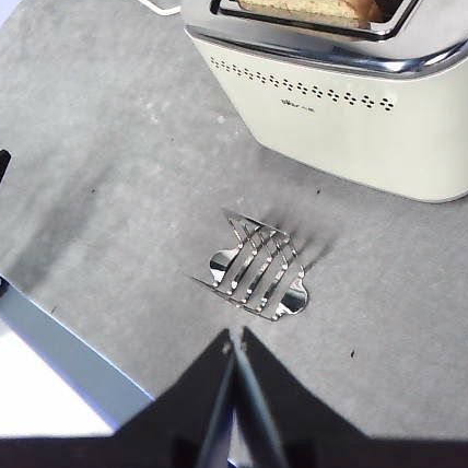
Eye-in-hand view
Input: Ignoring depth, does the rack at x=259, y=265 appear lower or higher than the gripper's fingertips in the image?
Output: Higher
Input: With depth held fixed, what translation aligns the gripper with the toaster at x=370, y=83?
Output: Right 3.3in, then up 2.1in
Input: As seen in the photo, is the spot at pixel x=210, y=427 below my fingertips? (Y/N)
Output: Y
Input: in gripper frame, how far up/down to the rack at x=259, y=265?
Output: Down 4.7in
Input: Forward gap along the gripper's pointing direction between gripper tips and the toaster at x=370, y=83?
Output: 8.7in
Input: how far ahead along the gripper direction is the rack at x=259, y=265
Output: 13.2in
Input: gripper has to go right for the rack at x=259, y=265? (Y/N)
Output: Y
